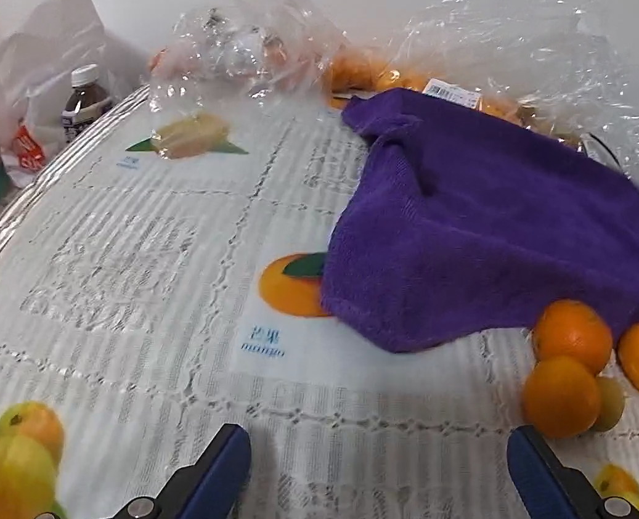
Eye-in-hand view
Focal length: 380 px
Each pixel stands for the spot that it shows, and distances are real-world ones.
> How much is the distance from point (x=110, y=302) to point (x=289, y=514)?
11.4 cm.
> Estimate the distance between the camera and point (x=110, y=302).
14.8 cm.
> Would you say point (x=289, y=514) sits under 4.8 cm away from the camera?
No.
